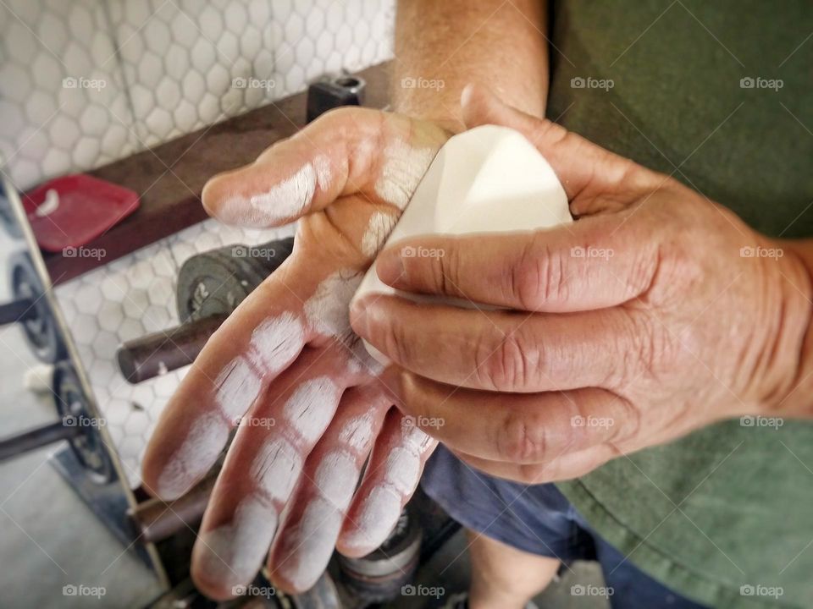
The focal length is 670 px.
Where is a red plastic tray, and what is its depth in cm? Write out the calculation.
Position in the image: (76, 210)
Edges: (28, 220), (137, 197)
Apparent size = sqrt((137 - 28)^2 + (220 - 197)^2) = 111 px
Real size: about 13.0 cm
Depth = focal length * real size / apparent size = 670 * 13.0 / 111 = 78.5 cm
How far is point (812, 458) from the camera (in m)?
0.945
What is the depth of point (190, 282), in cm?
83.1
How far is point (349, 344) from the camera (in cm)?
88.2
